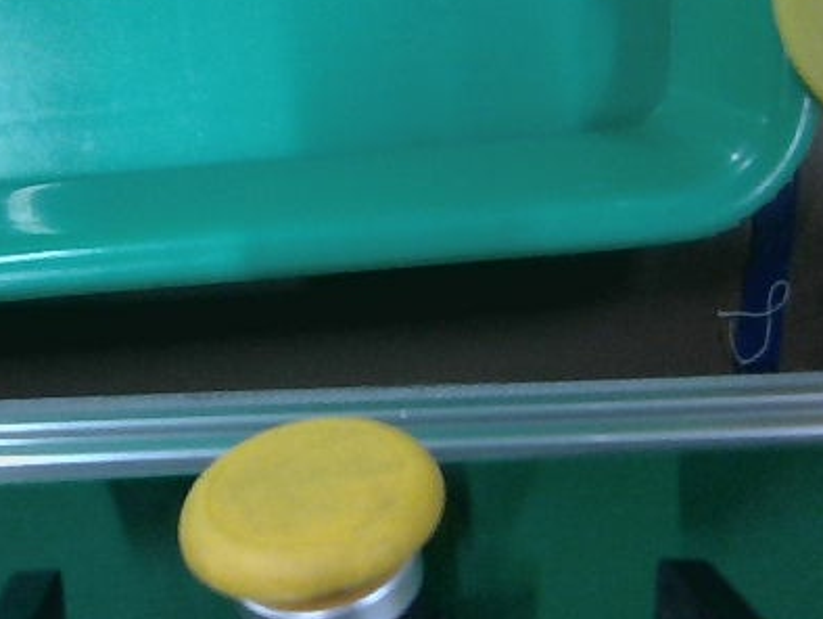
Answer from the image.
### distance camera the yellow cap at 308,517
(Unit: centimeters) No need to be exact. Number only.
14

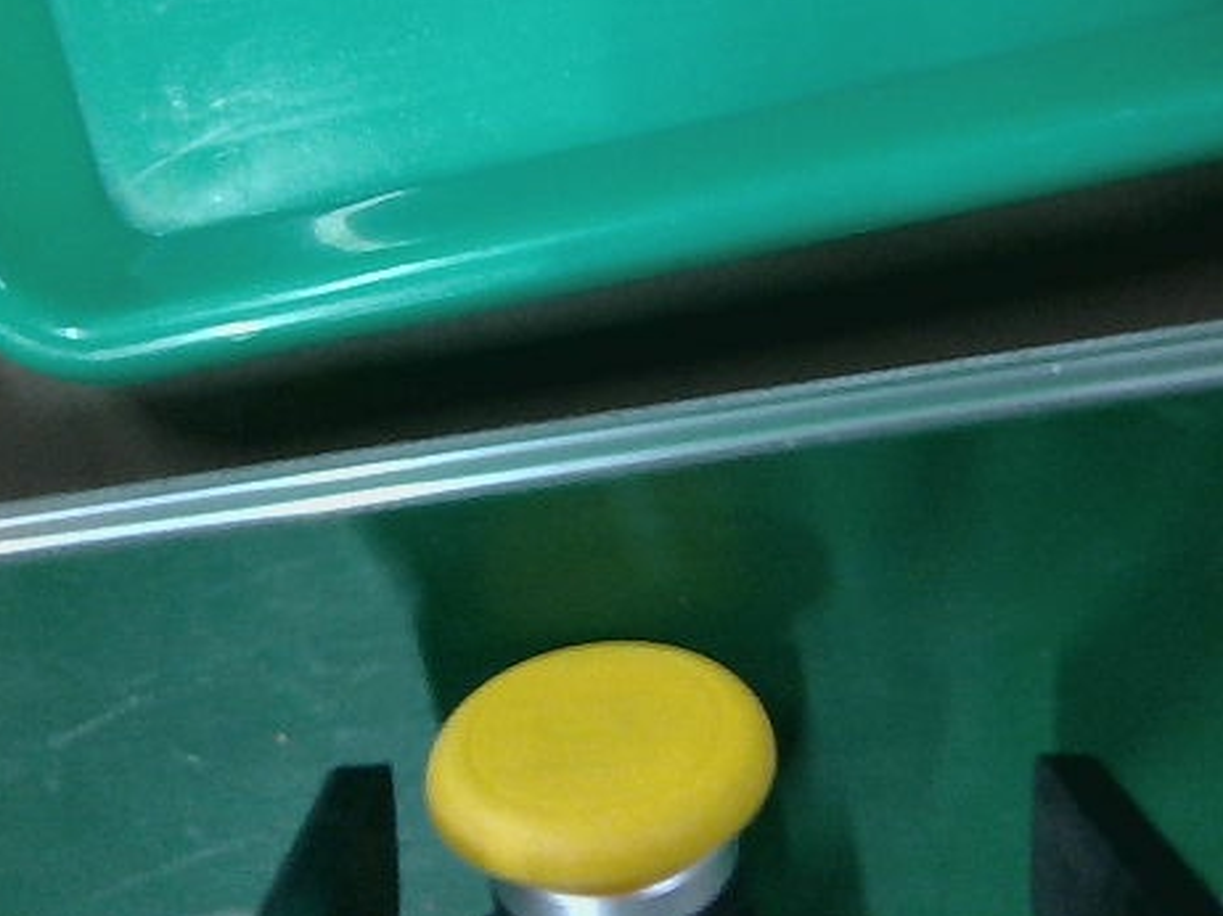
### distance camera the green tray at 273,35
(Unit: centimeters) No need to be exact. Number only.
21

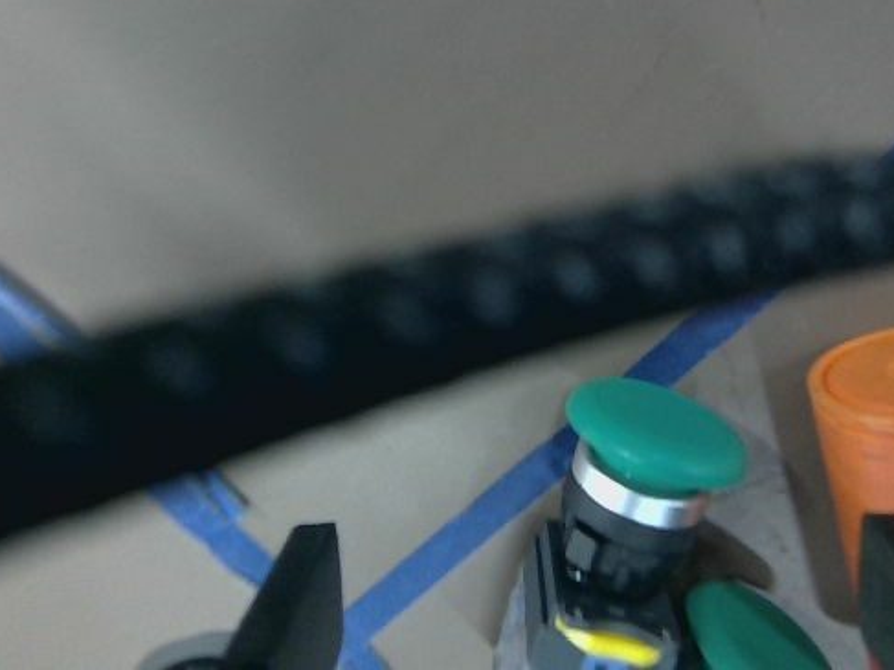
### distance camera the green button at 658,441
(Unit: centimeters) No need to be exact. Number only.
17

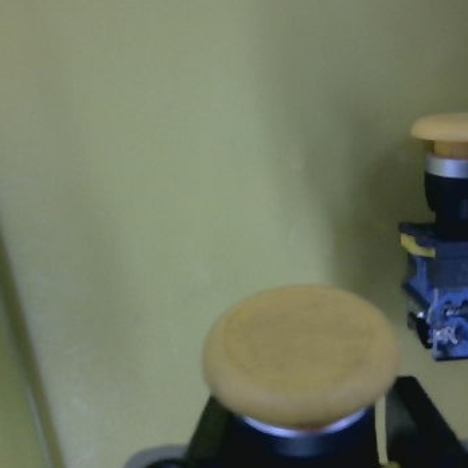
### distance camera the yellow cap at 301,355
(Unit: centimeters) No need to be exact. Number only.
13

